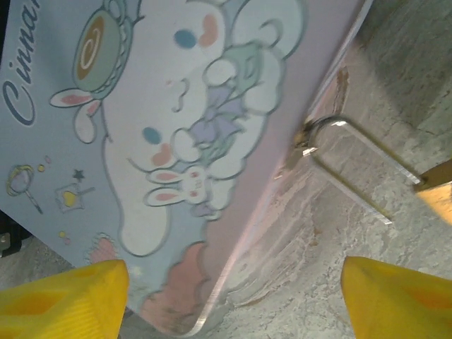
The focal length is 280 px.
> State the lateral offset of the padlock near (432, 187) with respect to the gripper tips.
right by 75 millimetres
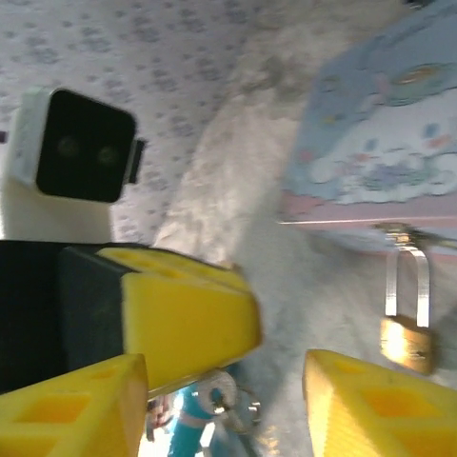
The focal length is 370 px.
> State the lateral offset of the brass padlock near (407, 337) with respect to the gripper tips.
right by 104 millimetres
